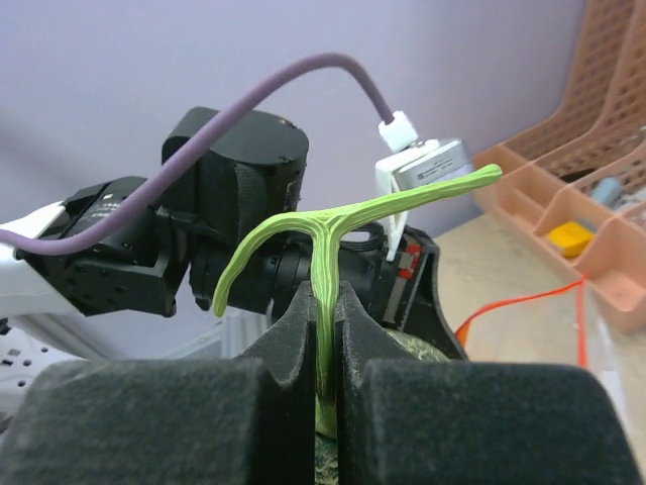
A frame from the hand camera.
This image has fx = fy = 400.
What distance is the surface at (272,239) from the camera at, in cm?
22.3 cm
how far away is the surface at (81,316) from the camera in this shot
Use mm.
651 mm
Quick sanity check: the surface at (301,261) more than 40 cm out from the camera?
no
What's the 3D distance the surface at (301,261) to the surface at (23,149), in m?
0.470 m
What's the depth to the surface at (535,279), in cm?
54.0 cm
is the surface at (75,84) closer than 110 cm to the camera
yes
